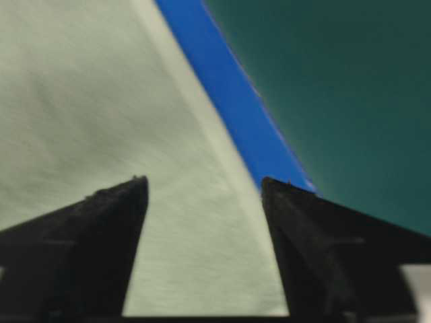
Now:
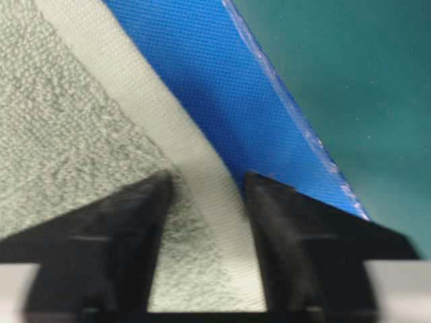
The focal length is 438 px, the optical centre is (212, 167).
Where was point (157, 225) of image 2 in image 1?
on the gripper
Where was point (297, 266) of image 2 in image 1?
on the gripper
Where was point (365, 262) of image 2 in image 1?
on the gripper
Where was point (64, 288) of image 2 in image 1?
on the gripper
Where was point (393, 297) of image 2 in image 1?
on the gripper
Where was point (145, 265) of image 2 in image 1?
on the gripper
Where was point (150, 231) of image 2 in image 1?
on the gripper
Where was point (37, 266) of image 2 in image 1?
on the gripper
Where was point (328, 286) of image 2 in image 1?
on the gripper
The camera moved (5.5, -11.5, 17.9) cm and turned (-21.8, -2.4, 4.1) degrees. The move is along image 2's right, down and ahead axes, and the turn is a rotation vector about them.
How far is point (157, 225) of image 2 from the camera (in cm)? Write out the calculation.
In image 1: it moves with the camera, so can't triangulate
Estimated depth ≈ 12.9 cm
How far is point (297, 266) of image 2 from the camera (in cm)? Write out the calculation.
In image 1: it moves with the camera, so can't triangulate
Estimated depth ≈ 8.4 cm
